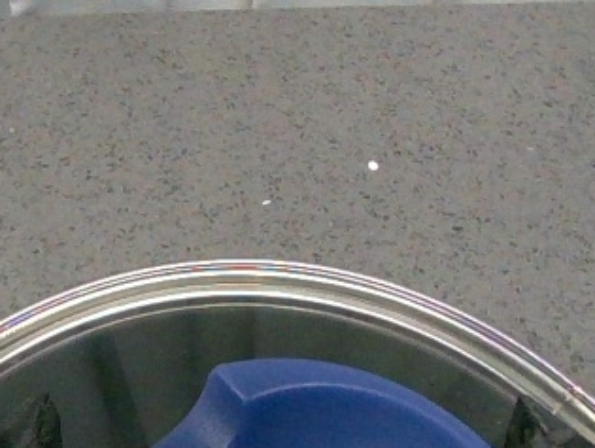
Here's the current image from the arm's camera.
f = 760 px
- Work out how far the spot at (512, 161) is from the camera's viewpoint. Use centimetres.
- 34.1 cm
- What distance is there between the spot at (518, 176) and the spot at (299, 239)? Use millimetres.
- 104 mm
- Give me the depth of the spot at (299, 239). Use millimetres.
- 294 mm
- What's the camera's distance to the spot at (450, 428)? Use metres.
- 0.085 m
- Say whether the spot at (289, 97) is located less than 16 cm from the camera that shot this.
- no
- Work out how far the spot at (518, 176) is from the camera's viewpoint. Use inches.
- 13.2 in
